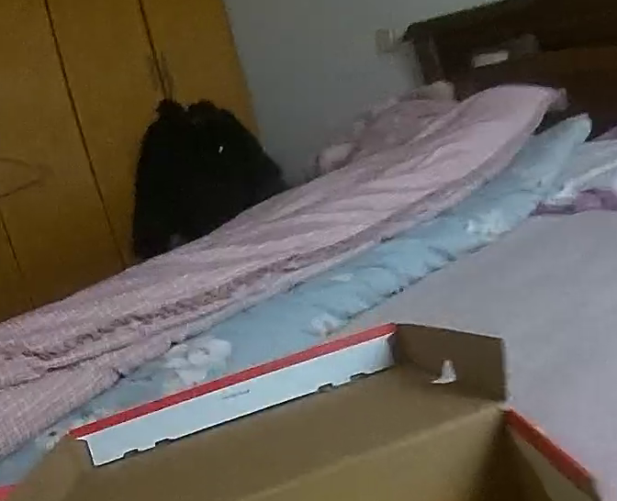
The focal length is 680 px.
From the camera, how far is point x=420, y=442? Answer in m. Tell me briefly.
0.41 m, roughly.

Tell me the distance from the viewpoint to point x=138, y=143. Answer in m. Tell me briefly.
Somewhere near 2.54 m.

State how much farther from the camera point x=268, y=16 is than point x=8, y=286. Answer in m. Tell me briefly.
Point x=268, y=16 is farther by 0.54 m.

